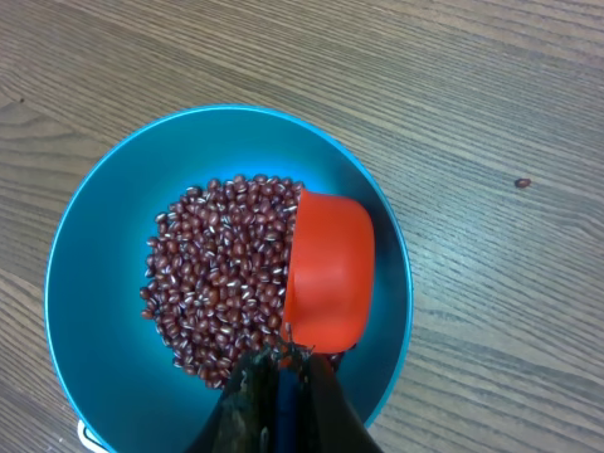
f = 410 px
Operator: Is point [379, 84] located more distant from the camera compared to point [263, 200]?
A) Yes
B) No
Robot: A
Operator: In this picture, how far from the camera is point [451, 273]?
A) 51.7 cm
B) 25.9 cm
Robot: B
Operator: Measure how far point [379, 84] and point [379, 225] are from each other.
A) 20.2 cm
B) 29.2 cm
C) 14.0 cm
Robot: C
Operator: depth of point [408, 132] relative to point [379, 225], how much more
A) 9.3 cm
B) 19.6 cm
Robot: A
Operator: Depth ordering question: point [500, 259] in front of point [110, 340] relative to the camera?
A) No
B) Yes
Robot: A
